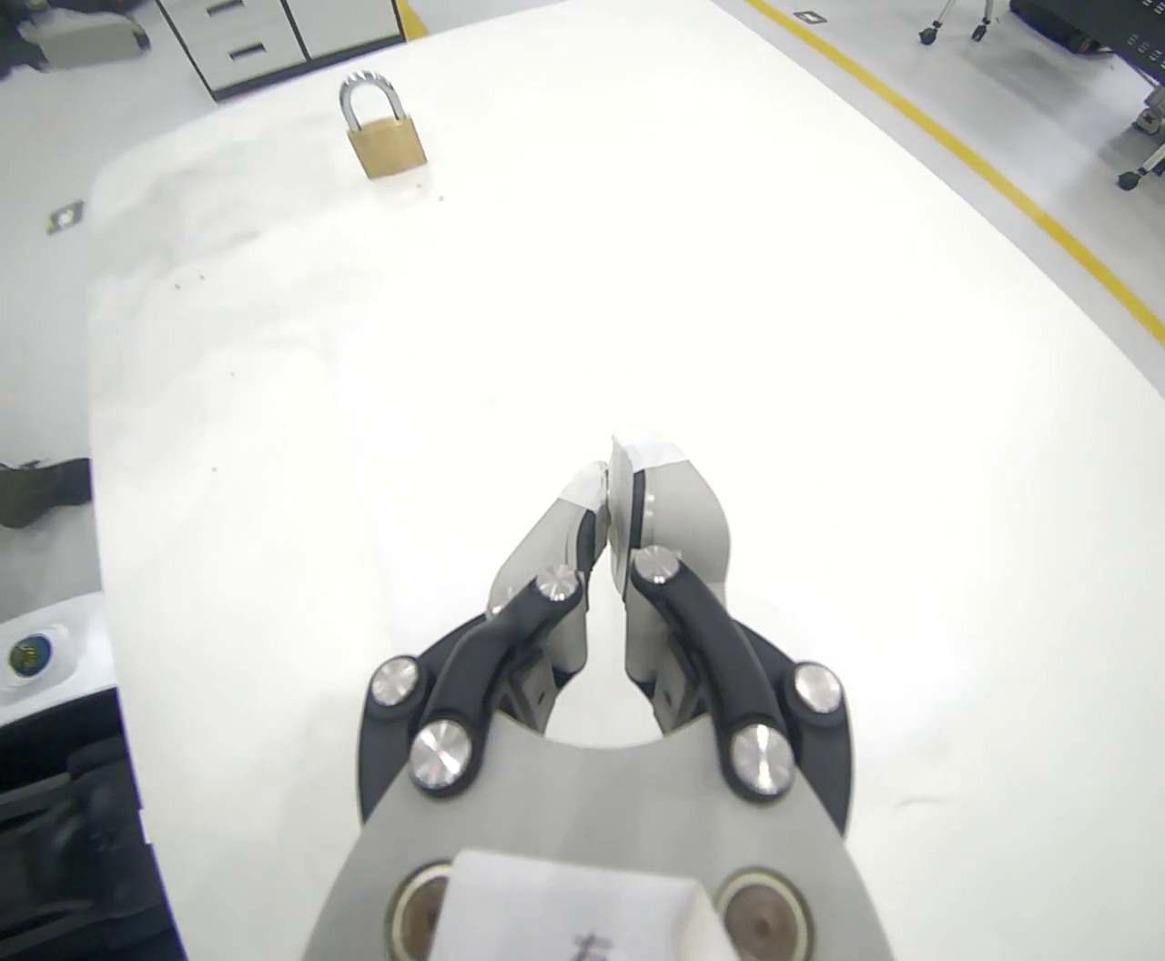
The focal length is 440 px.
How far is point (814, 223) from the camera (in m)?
0.285
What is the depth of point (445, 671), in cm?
7.1
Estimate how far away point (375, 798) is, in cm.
6.2
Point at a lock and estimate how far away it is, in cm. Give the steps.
Pixel: (382, 136)
Edges: (347, 135), (405, 112)
Size in the image = sqrt((405 - 347)^2 + (135 - 112)^2) = 62 px
Actual size ≈ 4.3 cm
Depth = focal length * actual size / size in the image = 440 * 4.3 / 62 = 30.5 cm
